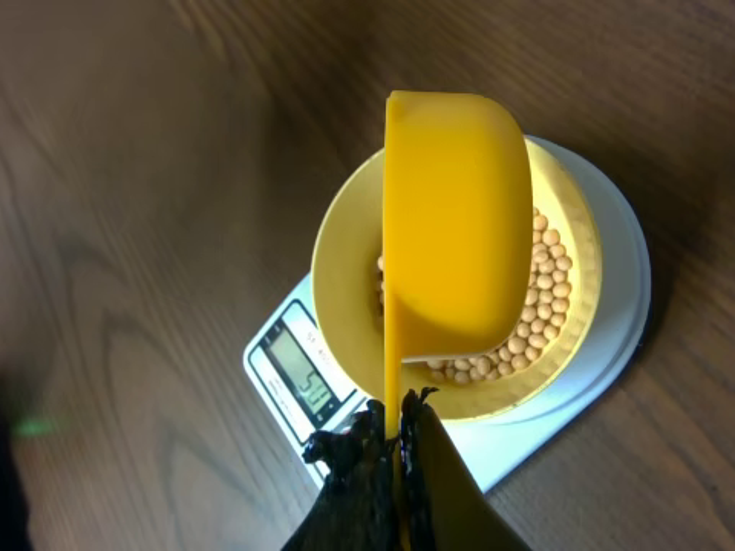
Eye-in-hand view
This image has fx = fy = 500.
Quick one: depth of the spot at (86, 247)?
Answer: 42.9 cm
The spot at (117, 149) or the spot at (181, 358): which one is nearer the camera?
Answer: The spot at (181, 358)
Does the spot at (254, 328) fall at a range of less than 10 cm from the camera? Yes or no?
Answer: No
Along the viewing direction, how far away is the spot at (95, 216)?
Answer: 43.1 cm
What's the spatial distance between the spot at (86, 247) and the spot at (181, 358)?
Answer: 15.4 cm
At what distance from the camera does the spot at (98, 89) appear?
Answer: 46.5 cm
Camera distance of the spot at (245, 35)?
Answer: 39.0 cm
